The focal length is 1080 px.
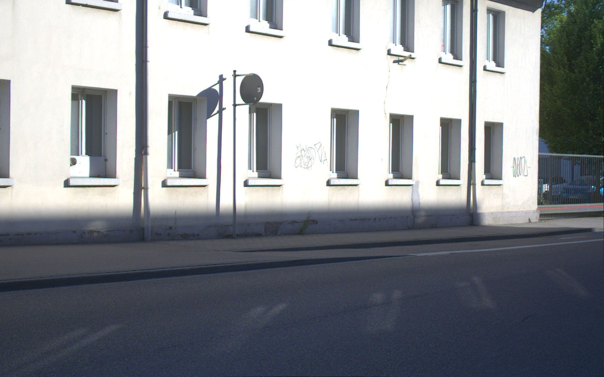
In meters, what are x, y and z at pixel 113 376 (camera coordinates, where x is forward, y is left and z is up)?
(7.87, 1.36, -1.39)

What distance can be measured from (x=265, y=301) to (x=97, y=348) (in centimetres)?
363

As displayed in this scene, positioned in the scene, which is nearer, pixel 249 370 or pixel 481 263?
pixel 249 370

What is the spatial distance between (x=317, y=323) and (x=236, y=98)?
1050 cm

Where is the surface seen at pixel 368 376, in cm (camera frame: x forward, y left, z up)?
(817, -52, -145)

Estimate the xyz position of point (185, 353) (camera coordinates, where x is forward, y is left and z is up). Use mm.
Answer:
(8868, 946, -1380)

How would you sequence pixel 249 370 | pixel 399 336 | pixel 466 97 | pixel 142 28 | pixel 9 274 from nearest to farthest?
pixel 249 370, pixel 399 336, pixel 9 274, pixel 142 28, pixel 466 97

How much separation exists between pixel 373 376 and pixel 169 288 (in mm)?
5471

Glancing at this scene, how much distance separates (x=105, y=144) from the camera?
18961mm

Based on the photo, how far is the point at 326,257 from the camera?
17.1 metres

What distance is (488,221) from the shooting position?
28.1 m

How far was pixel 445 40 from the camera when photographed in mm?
26513

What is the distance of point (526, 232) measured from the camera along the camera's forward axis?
2670 centimetres

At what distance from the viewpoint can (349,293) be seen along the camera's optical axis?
13.5 meters

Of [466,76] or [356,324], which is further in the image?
[466,76]

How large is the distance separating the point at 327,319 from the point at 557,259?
878cm

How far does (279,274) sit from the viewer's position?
15.2m

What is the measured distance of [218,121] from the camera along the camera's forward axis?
20471mm

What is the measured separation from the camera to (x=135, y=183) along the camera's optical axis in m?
18.9

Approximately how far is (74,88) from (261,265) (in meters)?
4.75

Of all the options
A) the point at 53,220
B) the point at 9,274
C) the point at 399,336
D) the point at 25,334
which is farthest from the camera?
the point at 53,220

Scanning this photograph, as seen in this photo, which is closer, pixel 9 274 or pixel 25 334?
pixel 25 334

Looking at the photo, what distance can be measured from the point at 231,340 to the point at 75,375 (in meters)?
2.05
